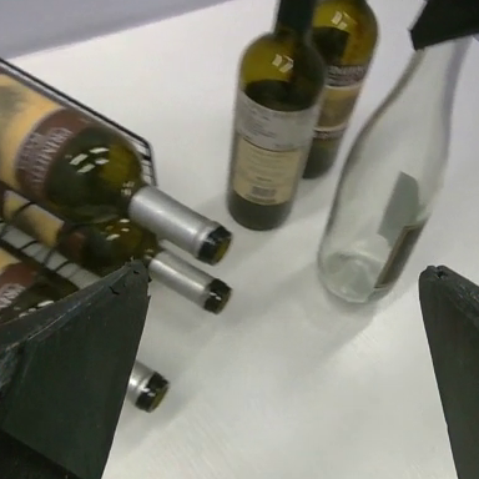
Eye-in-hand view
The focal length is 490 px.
The brown label at (1,124) sits 28.2 cm from the gripper's fingertips.
I need to move sideways to line up with the wine bottle at (99,247), and the move is 16.8 cm to the left.
The wine bottle at (99,247) lies ahead of the gripper tips, along the gripper axis, by 16.2 cm.
